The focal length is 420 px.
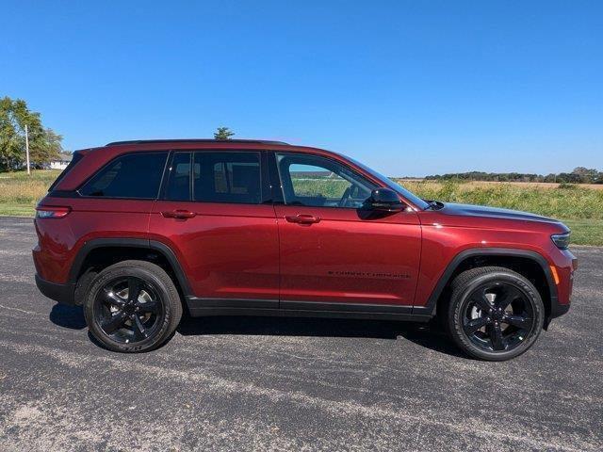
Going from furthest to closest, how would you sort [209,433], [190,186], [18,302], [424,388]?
[18,302]
[190,186]
[424,388]
[209,433]

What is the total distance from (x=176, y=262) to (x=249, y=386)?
4.03 ft

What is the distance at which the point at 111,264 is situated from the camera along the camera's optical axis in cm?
393

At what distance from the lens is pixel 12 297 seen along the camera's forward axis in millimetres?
5246

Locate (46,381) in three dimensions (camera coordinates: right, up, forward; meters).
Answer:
(-1.91, -1.17, 3.14)

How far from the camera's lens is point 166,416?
2.73 metres

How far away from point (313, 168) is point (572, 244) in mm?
8266

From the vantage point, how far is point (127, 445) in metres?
2.44

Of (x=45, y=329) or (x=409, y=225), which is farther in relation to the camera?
(x=45, y=329)

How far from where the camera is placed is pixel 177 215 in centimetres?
361

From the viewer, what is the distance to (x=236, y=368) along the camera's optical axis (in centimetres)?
340

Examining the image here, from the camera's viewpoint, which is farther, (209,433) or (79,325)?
(79,325)

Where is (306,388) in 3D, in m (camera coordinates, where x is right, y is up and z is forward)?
(0.04, -1.20, 3.10)

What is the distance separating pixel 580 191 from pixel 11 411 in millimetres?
33451

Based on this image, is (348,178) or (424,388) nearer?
(424,388)

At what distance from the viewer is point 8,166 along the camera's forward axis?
76500 millimetres

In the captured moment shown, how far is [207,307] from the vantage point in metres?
3.74

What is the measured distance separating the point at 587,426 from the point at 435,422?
0.96 metres

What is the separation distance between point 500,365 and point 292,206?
2218mm

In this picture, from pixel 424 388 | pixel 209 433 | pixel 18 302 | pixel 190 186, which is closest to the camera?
pixel 209 433

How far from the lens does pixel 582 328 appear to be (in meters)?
4.41

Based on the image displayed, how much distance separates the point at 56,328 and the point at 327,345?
108 inches

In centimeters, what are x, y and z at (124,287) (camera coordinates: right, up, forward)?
(-159, -56, 379)
